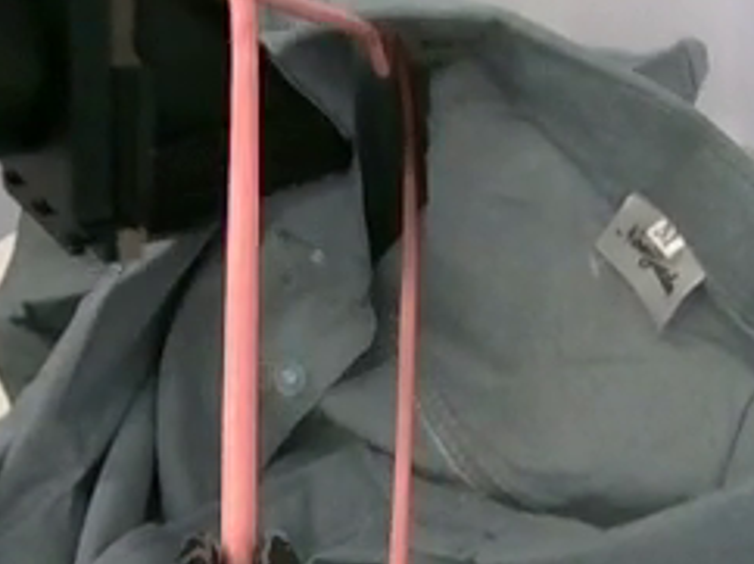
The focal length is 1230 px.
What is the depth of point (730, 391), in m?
0.321
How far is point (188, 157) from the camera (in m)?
0.304
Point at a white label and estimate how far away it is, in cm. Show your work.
Pixel: (640, 247)
Edges: (613, 219), (686, 296)
Span in the image = sqrt((686 - 613)^2 + (296 - 219)^2) = 106 px
Real span ≈ 2.9 cm
Depth = focal length * real span / span in the image = 1230 * 2.9 / 106 = 33.7 cm
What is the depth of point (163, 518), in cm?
40.1
